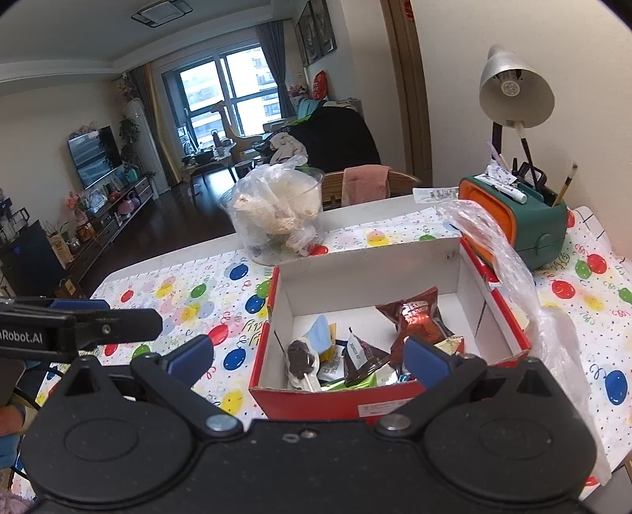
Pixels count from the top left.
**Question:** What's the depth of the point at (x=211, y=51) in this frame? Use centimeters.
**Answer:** Close to 359.5 cm.

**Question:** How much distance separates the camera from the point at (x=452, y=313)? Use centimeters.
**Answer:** The point at (x=452, y=313) sits about 41.6 cm away.

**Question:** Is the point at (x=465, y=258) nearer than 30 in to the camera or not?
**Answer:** yes

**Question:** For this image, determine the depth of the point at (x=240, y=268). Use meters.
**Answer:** Approximately 0.641 m.

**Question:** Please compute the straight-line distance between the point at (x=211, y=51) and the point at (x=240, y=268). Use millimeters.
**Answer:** Roughly 4809 mm in a straight line.

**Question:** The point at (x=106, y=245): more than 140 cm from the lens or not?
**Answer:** yes

